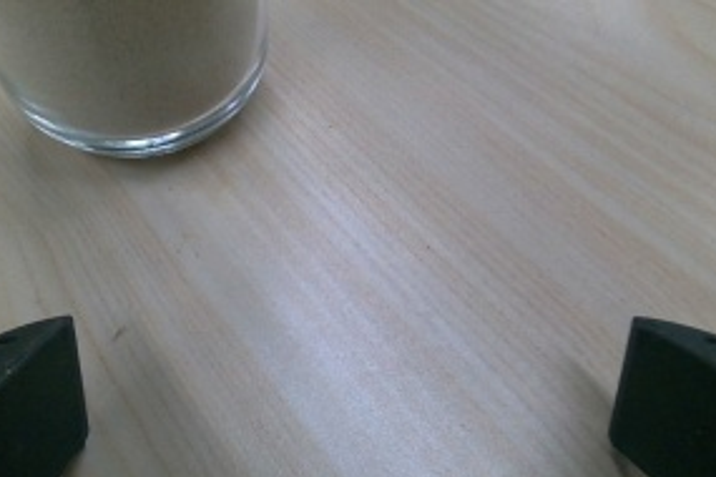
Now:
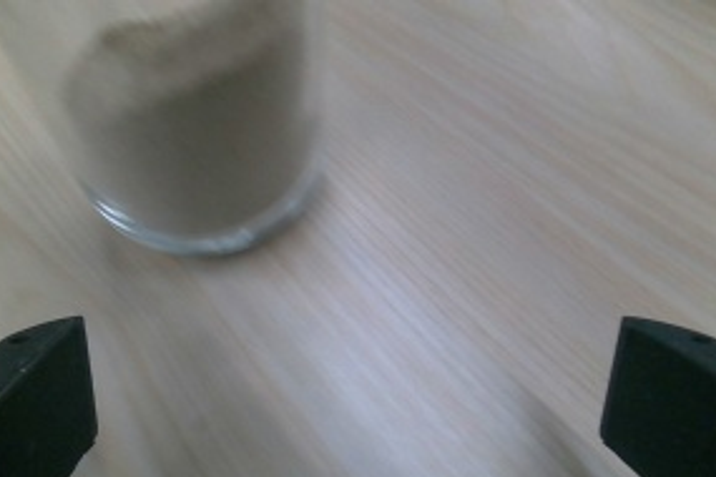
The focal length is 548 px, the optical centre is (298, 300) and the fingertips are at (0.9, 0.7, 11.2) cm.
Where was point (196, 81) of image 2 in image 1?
out of view
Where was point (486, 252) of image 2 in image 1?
[437, 170]
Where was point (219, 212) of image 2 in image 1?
[149, 112]
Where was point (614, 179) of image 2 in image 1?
[572, 102]
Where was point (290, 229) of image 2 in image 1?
[224, 135]
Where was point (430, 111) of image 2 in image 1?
[382, 26]
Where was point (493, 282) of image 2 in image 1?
[445, 201]
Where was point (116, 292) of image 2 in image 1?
[36, 198]
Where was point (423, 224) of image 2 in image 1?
[371, 139]
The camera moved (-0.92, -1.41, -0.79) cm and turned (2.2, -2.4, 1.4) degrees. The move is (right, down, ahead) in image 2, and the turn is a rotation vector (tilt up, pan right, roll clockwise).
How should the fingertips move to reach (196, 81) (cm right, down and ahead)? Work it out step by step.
In image 1: out of view, so can't triangulate
Depth by eye ≈ 10.6 cm
Right of the camera = (x - centre x) · depth / focal length = (196 - 298) · 10.6 / 548 = -2.0 cm
Down from the camera = (y - centre y) · depth / focal length = (81 - 300) · 10.6 / 548 = -4.2 cm
From the fingertips = (right, down, depth) - fingertips = (-2.0, -4.2, 10.6) - (0.9, 0.7, 11.2) = (-2.9, -4.9, -0.6) cm
Between the fingers? no
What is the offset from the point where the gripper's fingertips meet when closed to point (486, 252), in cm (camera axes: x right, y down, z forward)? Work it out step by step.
In image 1: (437, 170)
Lens distortion: small
With the camera's turn undone = (437, 170) rotated by (-2.2, 2.4, -1.4) degrees = (457, 187)
Parallax in y = 187 - 252 = -65 px
Pixels from centre = 187 - 300 = -113 px
Depth = (focal length · move down - pixels from centre · move ahead) / parallax = (548 · (-1.41) - (-113) · (-0.79)) / (-65) = (-772.68 - 89.27) / (-65) = -861.95 / (-65) = 13.3 cm
Right of the camera = (x - centre x) · depth / focal length = (486 - 298) · 13.3 / 548 = 4.6 cm
Down from the camera = (y - centre y) · depth / focal length = (252 - 300) · 13.3 / 548 = -1.2 cm
From the fingertips = (right, down, depth) - fingertips = (4.6, -1.2, 13.3) - (0.9, 0.7, 11.2) = (3.7, -1.9, 2.1) cm
Between the fingers? no
